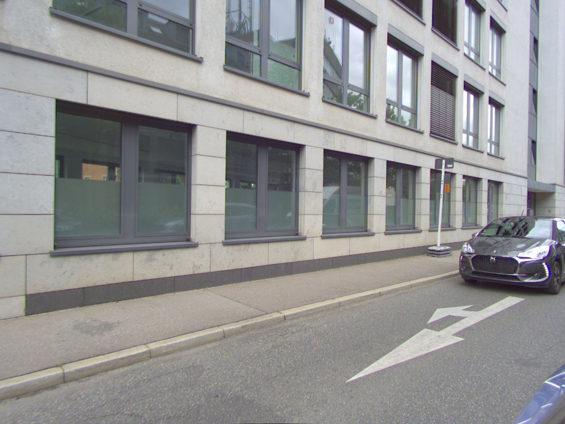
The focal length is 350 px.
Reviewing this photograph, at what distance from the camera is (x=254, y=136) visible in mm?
7008

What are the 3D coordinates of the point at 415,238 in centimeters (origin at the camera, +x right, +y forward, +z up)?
(416, 1111, -79)

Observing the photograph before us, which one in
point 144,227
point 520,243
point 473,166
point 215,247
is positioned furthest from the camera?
point 473,166

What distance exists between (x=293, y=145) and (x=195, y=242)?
10.4 ft

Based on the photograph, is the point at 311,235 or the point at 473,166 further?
the point at 473,166

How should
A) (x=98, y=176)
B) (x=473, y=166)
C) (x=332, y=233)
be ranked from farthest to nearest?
(x=473, y=166)
(x=332, y=233)
(x=98, y=176)

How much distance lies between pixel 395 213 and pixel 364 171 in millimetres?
1790

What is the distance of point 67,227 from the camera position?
4.93 m

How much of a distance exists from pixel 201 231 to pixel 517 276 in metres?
6.01

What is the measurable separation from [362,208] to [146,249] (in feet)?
20.5

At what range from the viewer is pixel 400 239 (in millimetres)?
10532

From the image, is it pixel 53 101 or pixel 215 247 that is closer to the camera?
pixel 53 101

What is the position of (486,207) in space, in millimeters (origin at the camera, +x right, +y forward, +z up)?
(8684, 15161, 173)

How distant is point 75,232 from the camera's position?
16.4 ft

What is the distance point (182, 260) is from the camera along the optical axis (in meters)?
5.87

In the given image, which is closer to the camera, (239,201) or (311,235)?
(239,201)

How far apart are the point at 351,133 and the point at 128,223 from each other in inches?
227

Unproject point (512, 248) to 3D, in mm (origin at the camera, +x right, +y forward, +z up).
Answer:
(4437, 6881, -688)

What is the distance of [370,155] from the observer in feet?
31.6

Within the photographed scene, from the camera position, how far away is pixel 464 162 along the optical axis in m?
13.5

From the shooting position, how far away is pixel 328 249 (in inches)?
330

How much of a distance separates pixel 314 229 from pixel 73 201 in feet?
15.9

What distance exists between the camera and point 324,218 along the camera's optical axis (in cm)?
859
